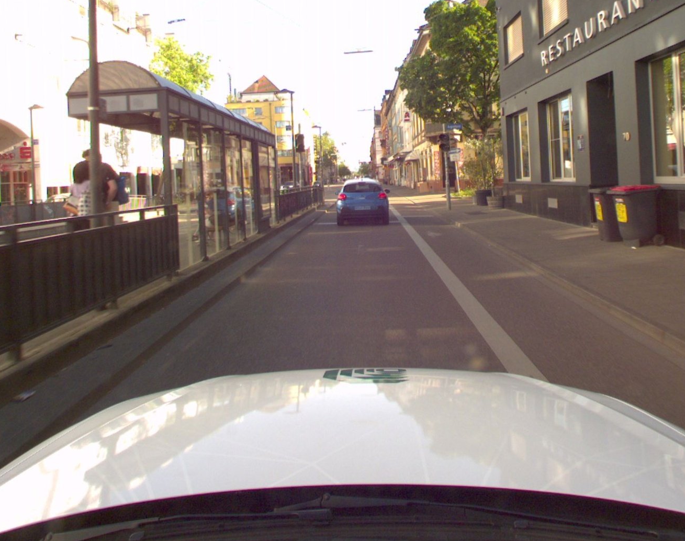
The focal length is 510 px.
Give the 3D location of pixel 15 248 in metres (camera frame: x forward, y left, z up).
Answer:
(3.77, 2.35, 0.17)

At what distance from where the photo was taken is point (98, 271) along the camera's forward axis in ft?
16.4

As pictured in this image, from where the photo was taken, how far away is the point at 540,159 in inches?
567

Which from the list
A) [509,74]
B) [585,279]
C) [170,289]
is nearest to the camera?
[170,289]

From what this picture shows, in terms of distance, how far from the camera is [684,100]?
954 centimetres

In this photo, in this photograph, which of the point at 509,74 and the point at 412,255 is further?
the point at 509,74

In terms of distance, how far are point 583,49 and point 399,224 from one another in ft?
23.3

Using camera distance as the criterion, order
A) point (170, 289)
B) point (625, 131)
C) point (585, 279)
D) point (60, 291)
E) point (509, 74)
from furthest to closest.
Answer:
point (509, 74), point (625, 131), point (585, 279), point (170, 289), point (60, 291)

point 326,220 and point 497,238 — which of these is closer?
point 497,238

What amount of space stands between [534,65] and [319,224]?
8.30 m

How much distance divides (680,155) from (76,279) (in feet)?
30.4

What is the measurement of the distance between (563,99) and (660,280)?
8.73 meters

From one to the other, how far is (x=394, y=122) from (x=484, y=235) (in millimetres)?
66553

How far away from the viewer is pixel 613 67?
31.9ft

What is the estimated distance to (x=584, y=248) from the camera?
8937 millimetres

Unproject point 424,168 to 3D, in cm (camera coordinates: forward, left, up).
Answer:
(4158, -694, 838)

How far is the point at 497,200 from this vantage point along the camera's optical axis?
18589 mm

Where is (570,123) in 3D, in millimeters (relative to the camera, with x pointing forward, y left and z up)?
(12628, -5984, 3753)

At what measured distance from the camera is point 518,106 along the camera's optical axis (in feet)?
52.0

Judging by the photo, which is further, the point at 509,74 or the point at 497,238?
the point at 509,74

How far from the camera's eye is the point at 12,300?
377 cm

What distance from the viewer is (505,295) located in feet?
21.1

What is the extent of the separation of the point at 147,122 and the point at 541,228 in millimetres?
8979
